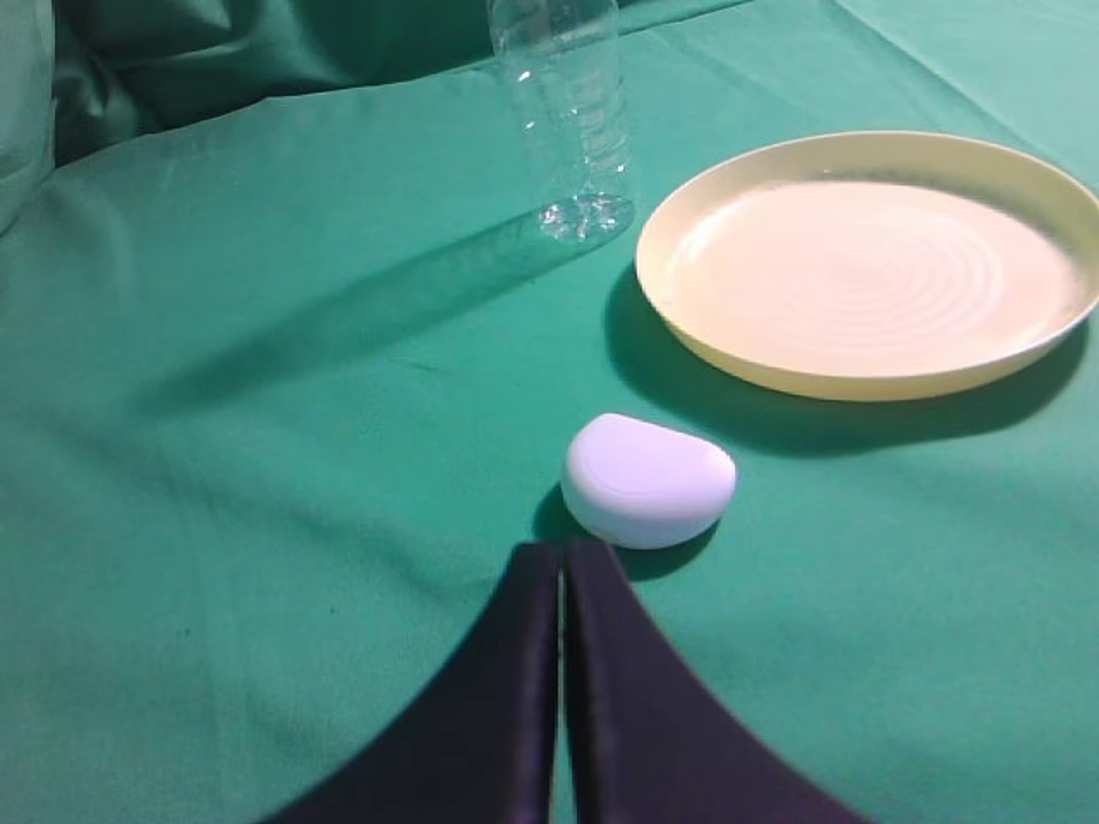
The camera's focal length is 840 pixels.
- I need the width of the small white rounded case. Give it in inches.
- ~2 inches
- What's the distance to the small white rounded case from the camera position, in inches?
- ~11 inches
